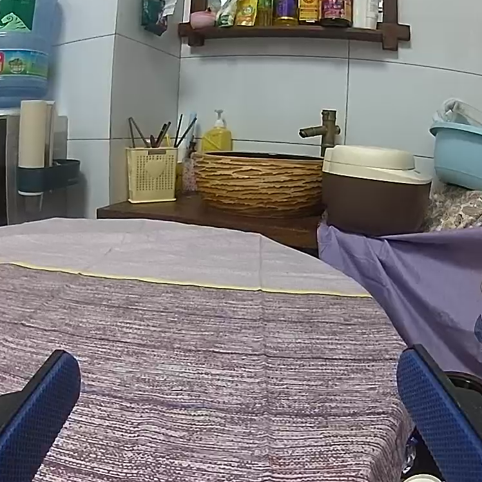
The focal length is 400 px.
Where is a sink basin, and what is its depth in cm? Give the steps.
Position in the image: (267, 185)
Edge pixels: (257, 215), (259, 152)
Size in the image = √((259 - 257)² + (215 - 152)²) = 63 px
Actual size ≈ 14.6 cm
Depth = focal length × actual size / size in the image = 400 × 14.6 / 63 = 92.7 cm
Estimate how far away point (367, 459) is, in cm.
22.6
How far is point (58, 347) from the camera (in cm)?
33.6
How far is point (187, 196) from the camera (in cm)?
117.7
